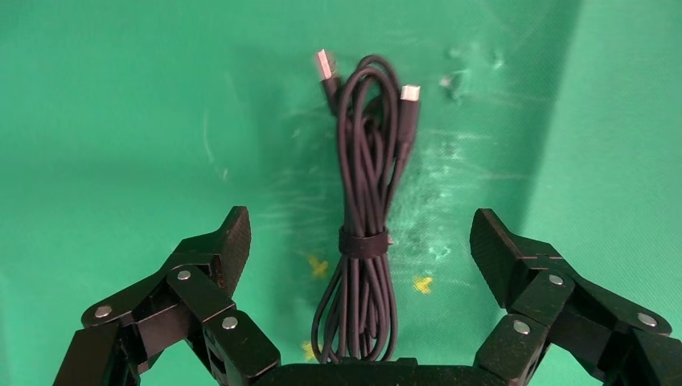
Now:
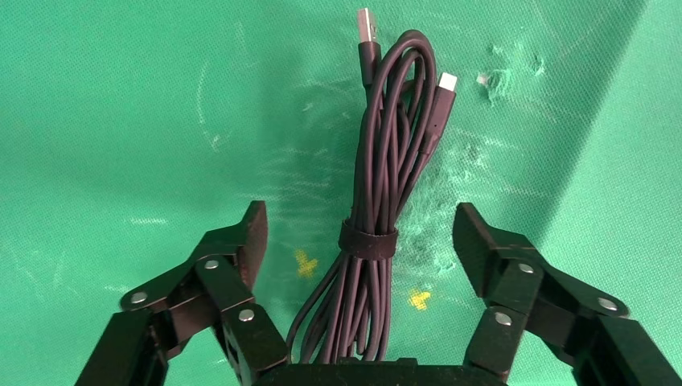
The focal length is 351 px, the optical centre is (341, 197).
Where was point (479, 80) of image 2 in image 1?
[443, 83]
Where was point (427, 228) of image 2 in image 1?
[418, 221]
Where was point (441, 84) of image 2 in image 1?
[404, 97]
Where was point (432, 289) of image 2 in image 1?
[433, 274]
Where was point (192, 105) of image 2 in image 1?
[201, 148]
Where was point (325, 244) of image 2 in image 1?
[331, 248]
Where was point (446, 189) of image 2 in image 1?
[429, 185]
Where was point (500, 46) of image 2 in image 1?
[456, 49]
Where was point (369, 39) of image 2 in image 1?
[328, 76]
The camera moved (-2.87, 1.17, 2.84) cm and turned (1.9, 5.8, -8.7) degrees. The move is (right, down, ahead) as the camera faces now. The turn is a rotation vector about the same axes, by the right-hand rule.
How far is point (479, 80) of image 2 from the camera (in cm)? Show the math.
Same point in image 1: (443, 83)
Lens distortion: small
Corrected for the turn = (443, 83) rotated by (-1.9, -5.8, 8.7) degrees = (419, 112)
Parallax in x = 419 - 479 = -60 px
Pixels from centre = 419 - 341 = 78 px
Depth = (focal length · move right - pixels from centre · move ahead) / parallax = (351 · (-2.87) - 78 · 2.84) / (-60) = (-1007.37 - 221.52) / (-60) = -1228.89 / (-60) = 20.5 cm
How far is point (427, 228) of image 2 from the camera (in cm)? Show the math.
Same point in image 1: (418, 221)
Lens distortion: small
Corrected for the turn = (418, 221) rotated by (-1.9, -5.8, 8.7) degrees = (376, 241)
Parallax in x = 376 - 427 = -51 px
Pixels from centre = 376 - 341 = 35 px
Depth = (focal length · move right - pixels from centre · move ahead) / parallax = (351 · (-2.87) - 35 · 2.84) / (-51) = (-1007.37 - 99.4) / (-51) = -1106.77 / (-51) = 21.7 cm
